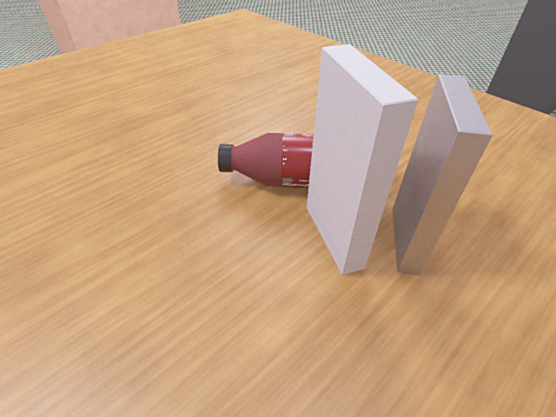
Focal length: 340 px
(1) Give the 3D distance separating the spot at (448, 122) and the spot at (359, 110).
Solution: Approximately 6 centimeters.
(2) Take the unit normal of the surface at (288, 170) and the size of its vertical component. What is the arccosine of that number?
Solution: Approximately 74°.
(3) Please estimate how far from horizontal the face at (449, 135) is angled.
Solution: Approximately 90°.
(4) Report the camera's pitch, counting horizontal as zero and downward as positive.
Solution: Approximately 45°.
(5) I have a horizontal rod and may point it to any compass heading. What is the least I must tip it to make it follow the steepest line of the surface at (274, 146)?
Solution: Approximately 24°.
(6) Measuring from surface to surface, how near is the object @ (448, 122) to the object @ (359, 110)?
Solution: Approximately 3 centimeters.
